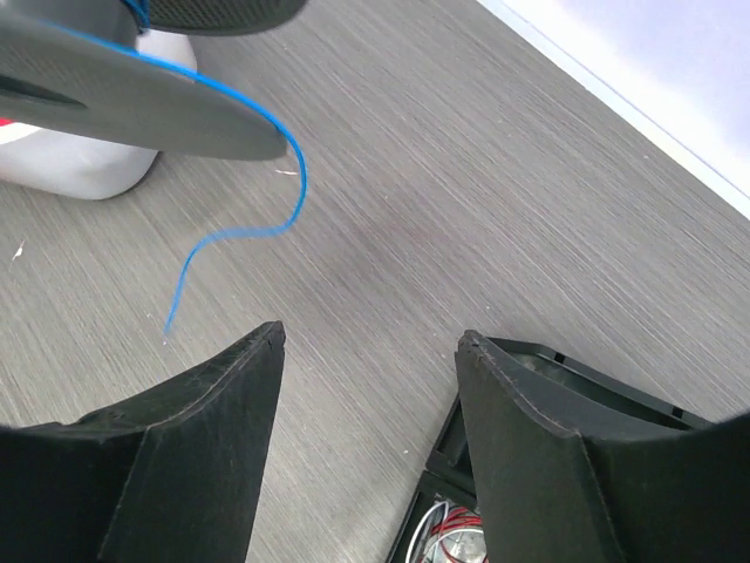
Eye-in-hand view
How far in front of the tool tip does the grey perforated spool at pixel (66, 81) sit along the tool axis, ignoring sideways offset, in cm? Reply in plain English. Projected onto the approach axis, the distance from the fingertips to the grey perforated spool at pixel (66, 81) comes to 4.0 cm.
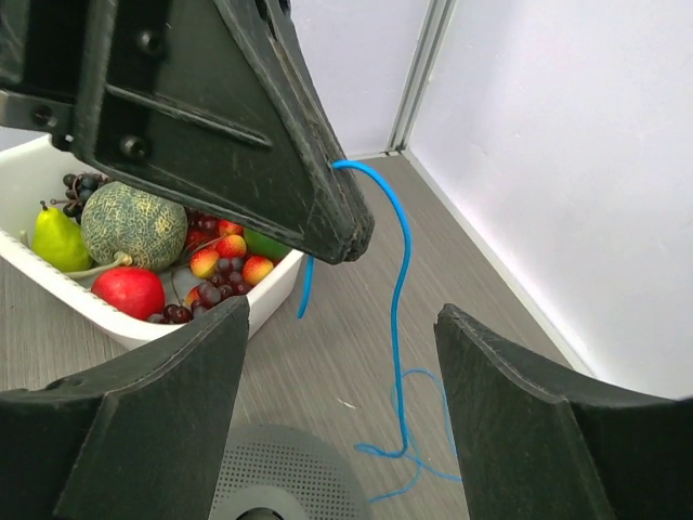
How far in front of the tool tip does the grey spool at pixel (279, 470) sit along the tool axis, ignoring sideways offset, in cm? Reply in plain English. Projected onto the approach axis, the distance from the fingertips to the grey spool at pixel (279, 470) comes to 1.7 cm.
